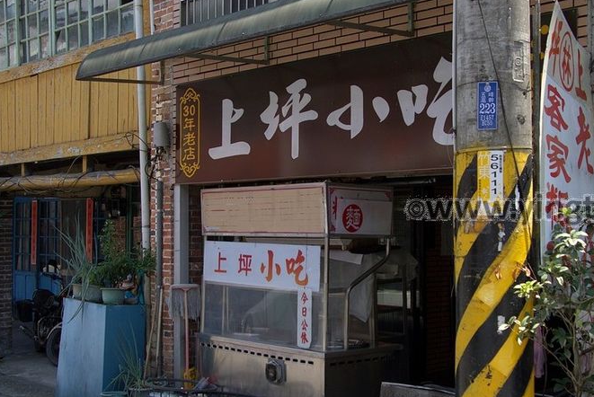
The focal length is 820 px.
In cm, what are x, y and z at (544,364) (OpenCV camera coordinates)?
(174, 117, 570)

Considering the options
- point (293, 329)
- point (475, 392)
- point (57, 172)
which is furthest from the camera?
point (57, 172)

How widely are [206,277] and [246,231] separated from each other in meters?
0.92

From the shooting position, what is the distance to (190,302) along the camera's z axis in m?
9.54

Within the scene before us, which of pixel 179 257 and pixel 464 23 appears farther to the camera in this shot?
pixel 179 257

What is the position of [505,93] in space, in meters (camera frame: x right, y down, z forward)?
(1.07, -0.54, 4.15)

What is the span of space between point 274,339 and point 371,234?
4.90 ft

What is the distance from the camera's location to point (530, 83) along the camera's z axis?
429 cm

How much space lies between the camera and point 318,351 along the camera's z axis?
781 cm

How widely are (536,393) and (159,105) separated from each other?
5.70 meters

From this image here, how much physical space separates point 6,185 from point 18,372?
2.85m

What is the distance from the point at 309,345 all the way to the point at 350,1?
345 cm

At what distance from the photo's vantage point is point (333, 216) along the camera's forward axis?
784 centimetres

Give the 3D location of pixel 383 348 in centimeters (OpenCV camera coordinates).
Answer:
(87, 151, 822)

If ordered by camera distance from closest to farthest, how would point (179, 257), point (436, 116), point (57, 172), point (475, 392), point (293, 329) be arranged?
point (475, 392) < point (436, 116) < point (293, 329) < point (179, 257) < point (57, 172)

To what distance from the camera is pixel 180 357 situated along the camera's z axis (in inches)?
380

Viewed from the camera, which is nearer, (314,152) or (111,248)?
(314,152)

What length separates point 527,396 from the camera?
13.5 ft

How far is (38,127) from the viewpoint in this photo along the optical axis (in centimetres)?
1243

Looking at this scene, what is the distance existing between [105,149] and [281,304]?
12.9ft

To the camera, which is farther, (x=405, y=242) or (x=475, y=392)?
(x=405, y=242)

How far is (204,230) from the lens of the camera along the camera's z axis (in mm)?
9332

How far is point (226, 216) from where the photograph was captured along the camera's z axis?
9.02 metres
